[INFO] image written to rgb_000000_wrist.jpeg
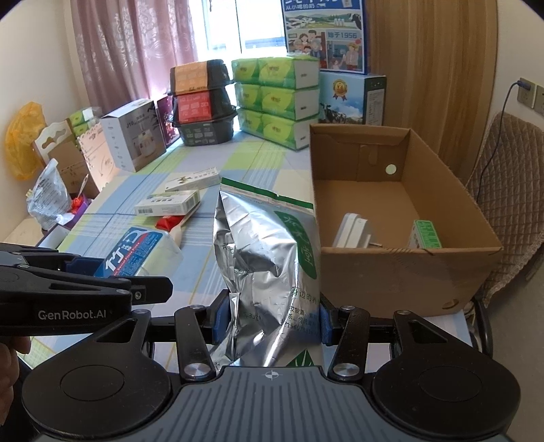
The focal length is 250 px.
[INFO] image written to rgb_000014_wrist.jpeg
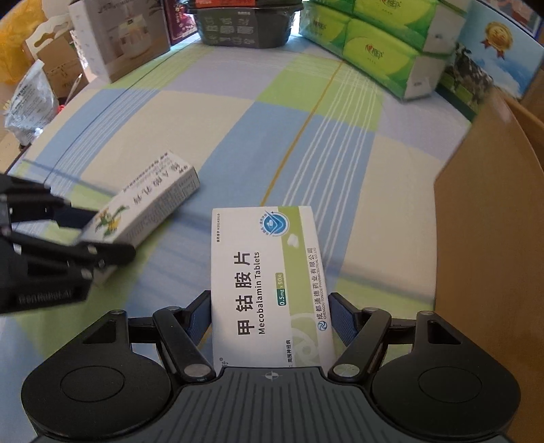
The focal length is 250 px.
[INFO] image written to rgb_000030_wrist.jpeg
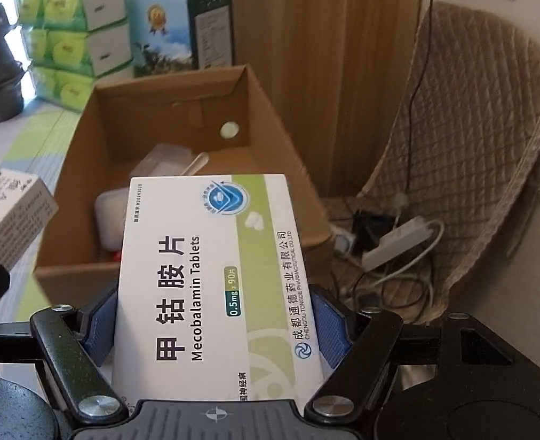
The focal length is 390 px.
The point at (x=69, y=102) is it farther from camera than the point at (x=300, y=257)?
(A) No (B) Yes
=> B
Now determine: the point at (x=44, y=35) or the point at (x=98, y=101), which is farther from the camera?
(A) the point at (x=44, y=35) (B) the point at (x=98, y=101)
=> A
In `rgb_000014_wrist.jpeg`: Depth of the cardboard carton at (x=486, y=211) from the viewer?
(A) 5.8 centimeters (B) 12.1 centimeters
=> B
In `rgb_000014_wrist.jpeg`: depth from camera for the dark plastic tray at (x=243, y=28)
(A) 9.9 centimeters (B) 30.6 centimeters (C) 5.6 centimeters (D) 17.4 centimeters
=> B
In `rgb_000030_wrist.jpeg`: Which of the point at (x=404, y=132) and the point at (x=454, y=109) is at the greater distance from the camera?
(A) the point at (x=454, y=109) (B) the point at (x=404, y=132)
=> B
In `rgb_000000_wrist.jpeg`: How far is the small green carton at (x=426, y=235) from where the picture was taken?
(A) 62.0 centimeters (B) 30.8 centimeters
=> B
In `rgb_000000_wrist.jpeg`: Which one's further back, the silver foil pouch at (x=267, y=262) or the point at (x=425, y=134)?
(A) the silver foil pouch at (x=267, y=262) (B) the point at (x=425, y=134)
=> B
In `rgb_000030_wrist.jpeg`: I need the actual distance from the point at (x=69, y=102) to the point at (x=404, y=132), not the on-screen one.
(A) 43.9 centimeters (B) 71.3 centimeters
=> B
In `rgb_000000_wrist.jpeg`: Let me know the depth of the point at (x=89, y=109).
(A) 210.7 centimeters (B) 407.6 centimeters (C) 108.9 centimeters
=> C
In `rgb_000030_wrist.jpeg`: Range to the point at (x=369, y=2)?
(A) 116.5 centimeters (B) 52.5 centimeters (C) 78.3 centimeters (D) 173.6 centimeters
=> C
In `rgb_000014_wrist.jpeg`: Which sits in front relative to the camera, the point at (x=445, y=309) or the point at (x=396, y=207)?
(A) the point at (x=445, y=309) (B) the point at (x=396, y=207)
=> A
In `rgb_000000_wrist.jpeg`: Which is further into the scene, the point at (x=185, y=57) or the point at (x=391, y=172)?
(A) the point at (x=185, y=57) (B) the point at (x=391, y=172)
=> A
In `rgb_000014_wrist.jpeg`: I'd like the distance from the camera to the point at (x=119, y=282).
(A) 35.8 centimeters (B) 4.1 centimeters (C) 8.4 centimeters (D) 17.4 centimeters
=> D
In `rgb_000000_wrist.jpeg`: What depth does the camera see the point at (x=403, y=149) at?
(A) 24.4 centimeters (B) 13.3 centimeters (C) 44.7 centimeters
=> C
